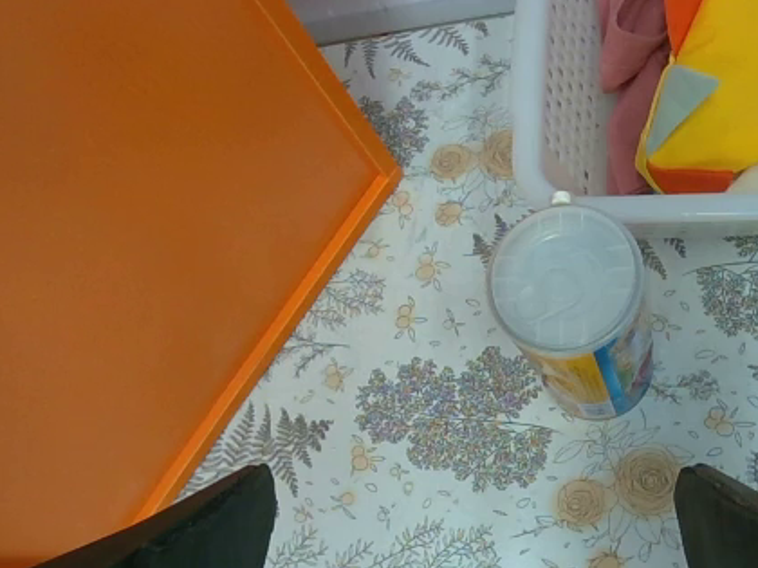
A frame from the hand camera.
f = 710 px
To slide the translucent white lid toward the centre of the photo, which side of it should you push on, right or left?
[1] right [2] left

[1] right

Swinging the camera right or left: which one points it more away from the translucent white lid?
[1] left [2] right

[1] left

